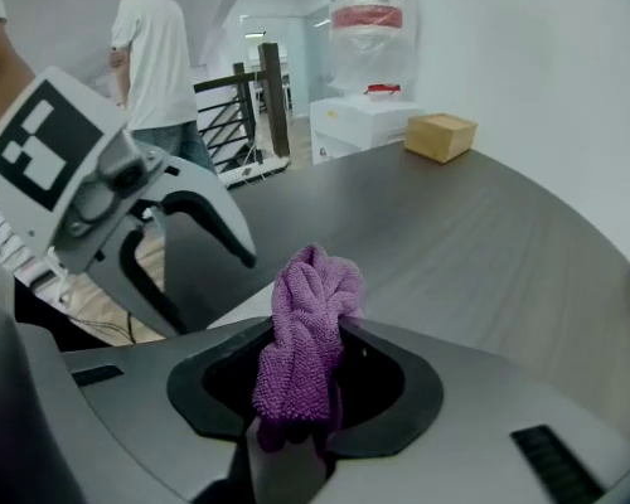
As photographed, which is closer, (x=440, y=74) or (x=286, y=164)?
(x=440, y=74)

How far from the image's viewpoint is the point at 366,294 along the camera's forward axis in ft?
0.600

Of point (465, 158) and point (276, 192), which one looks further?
point (465, 158)

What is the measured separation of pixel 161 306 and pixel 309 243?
16.3 cm

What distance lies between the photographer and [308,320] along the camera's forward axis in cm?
9.3

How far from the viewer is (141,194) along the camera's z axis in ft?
0.315

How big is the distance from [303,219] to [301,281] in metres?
0.166

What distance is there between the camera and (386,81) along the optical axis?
397 millimetres

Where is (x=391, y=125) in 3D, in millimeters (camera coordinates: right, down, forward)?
(216, -341, 438)

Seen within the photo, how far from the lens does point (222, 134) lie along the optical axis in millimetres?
2141

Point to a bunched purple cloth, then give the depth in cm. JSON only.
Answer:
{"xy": [304, 328], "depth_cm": 9.2}

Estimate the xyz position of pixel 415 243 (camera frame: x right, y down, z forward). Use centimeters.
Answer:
(12.3, -0.8, 22.2)

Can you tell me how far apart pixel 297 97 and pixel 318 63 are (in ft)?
2.948

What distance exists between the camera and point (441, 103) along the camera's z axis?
0.438m

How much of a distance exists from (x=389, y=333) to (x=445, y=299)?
12.9cm

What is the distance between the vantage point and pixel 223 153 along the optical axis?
7.112 ft

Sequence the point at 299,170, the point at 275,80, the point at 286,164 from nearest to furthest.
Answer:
the point at 299,170, the point at 275,80, the point at 286,164

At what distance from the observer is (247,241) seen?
15.4cm
